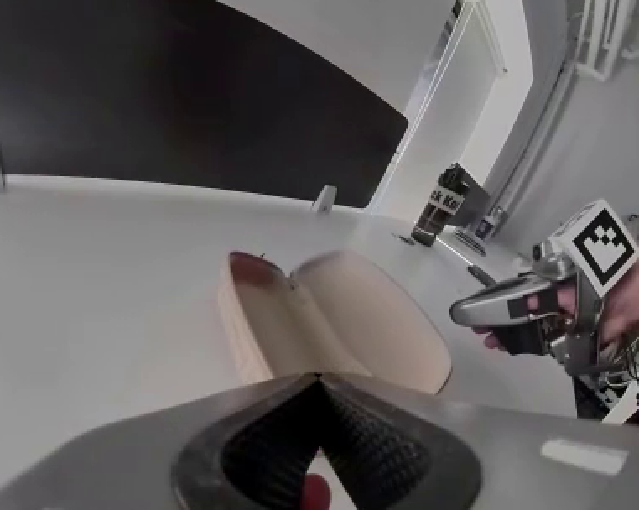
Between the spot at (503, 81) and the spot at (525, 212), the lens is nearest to the spot at (503, 81).
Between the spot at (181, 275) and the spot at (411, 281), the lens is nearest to the spot at (181, 275).
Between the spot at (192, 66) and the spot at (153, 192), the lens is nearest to the spot at (192, 66).
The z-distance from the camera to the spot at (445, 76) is 87.5 cm.
